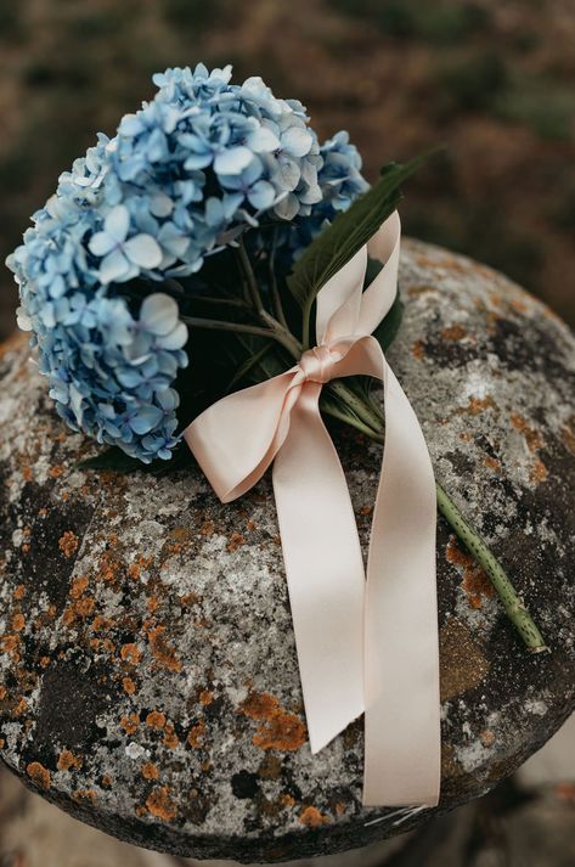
Camera-to-green leaf seen at (348,235) range? Roughly is fine. Answer: Around 58 cm.
I want to know how far the green leaf seen at (348,235) is from the ribbon tail seen at (404,617). Roughly is fine. Answer: Around 18 cm.
what depth is the green stem seen at (456,524) at
Roughly is fine. Answer: Around 62 cm.
Tell me the distance from the viewpoint to the blue hydrangea bouquet seen at (202,269). Roughly is fine. Answer: Around 62 cm.
